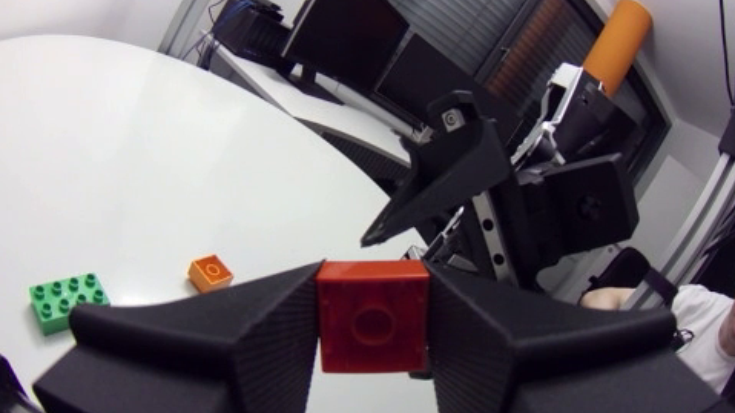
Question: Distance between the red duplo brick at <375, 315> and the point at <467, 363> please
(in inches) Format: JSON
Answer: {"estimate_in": 1.7}

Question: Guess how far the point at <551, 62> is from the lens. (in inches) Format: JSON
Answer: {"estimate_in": 97.7}

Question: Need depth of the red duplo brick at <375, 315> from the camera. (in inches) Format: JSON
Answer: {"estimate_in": 3.9}

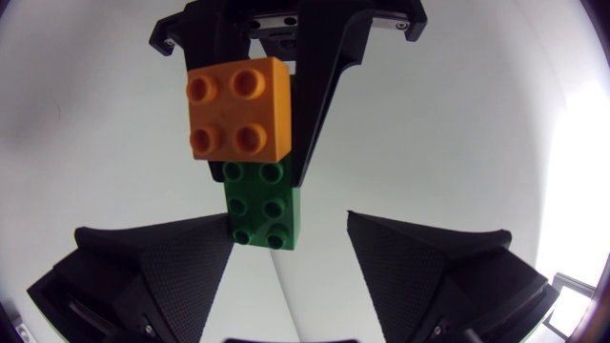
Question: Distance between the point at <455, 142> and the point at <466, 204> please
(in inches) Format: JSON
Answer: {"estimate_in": 8.5}

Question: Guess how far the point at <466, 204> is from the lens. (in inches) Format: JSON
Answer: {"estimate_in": 21.9}

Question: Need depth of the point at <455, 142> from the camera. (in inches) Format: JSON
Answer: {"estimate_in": 22.5}

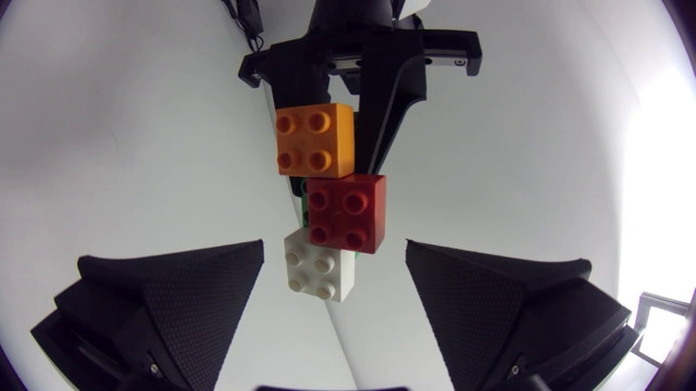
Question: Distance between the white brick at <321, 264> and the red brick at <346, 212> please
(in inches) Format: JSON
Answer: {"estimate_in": 1.2}

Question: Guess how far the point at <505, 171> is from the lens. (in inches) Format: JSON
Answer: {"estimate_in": 24.5}

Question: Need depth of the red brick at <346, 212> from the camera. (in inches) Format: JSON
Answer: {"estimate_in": 4.1}

